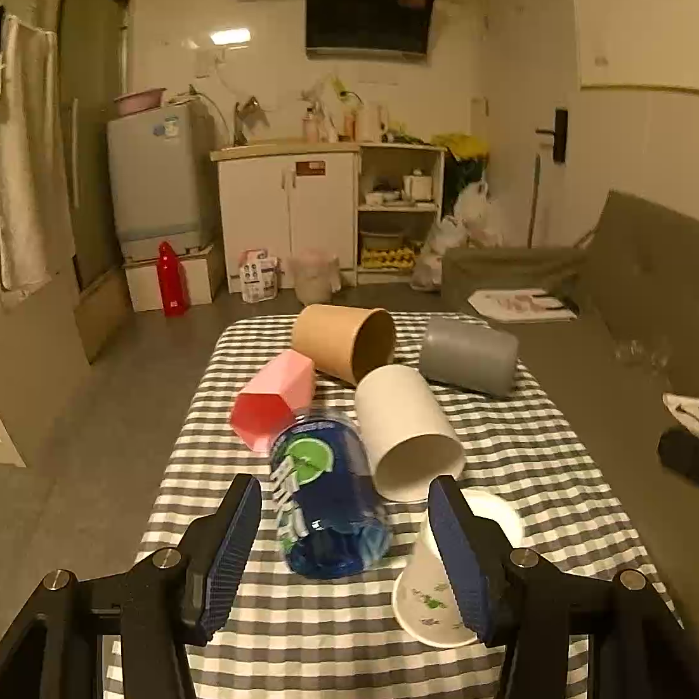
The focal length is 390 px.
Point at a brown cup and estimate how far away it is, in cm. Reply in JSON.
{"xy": [349, 343], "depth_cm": 37.7}
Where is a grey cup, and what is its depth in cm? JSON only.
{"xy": [476, 358], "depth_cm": 38.7}
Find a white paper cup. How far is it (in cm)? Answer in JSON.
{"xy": [408, 437], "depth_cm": 25.8}
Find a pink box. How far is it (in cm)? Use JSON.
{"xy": [281, 389], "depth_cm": 31.8}
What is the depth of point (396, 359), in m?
0.48
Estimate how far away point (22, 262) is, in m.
0.89
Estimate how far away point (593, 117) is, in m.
1.02
